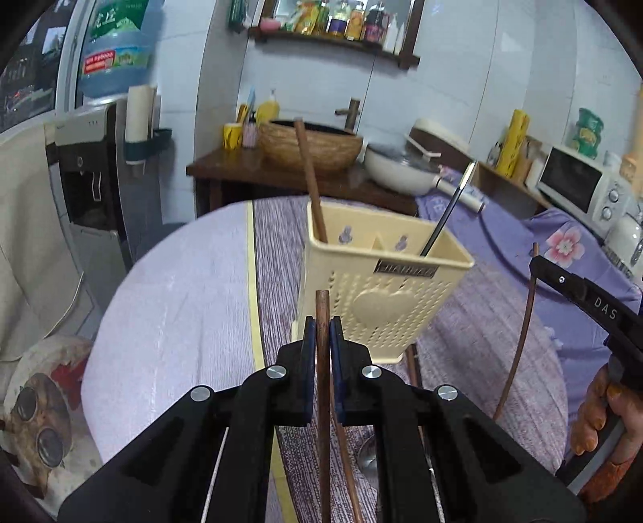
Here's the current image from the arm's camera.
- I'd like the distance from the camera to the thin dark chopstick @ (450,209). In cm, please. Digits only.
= 22.8
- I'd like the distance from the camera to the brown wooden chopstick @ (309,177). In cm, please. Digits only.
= 19.7
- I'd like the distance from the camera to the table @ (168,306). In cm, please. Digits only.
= 27.1
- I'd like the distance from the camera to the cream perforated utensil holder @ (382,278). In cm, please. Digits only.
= 18.4
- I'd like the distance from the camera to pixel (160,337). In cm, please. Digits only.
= 23.4
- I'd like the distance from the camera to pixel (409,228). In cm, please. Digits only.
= 23.9
